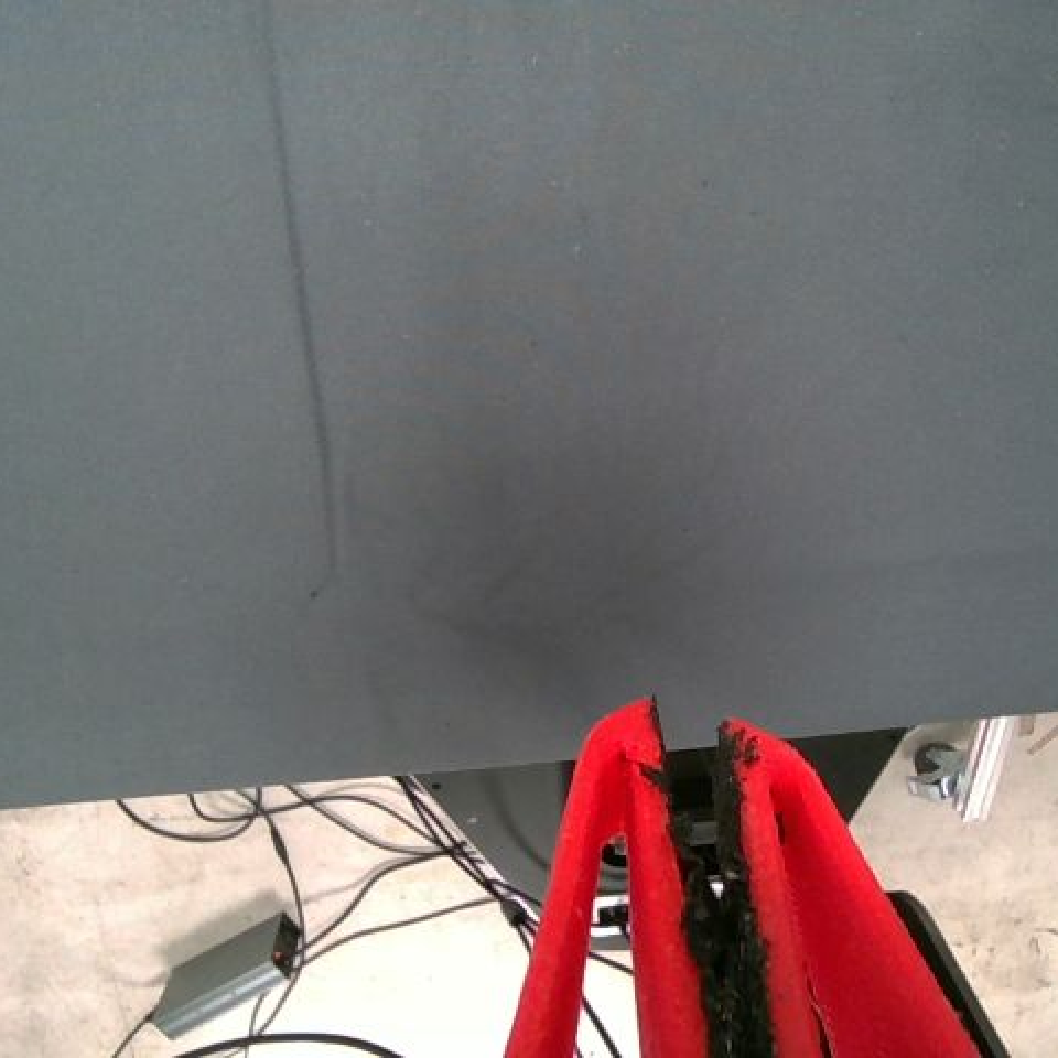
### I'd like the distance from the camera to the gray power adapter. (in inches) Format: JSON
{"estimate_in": 52.2}

